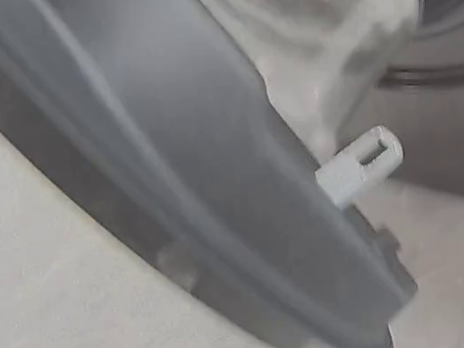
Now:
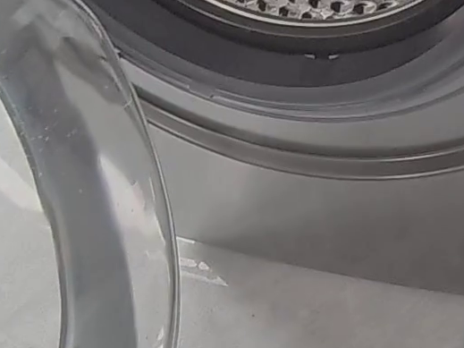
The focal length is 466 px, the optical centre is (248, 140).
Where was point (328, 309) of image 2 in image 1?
[385, 209]
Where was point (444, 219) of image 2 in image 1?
out of view
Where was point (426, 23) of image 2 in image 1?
out of view
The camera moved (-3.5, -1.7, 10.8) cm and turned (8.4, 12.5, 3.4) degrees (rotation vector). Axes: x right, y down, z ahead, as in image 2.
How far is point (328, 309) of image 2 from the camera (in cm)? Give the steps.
Match in image 1: (385, 209)
Lens distortion: too large to triangulate
Depth ≈ 51.9 cm
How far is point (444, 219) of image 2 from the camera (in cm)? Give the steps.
Match in image 1: out of view, so can't triangulate
Depth ≈ 34.0 cm
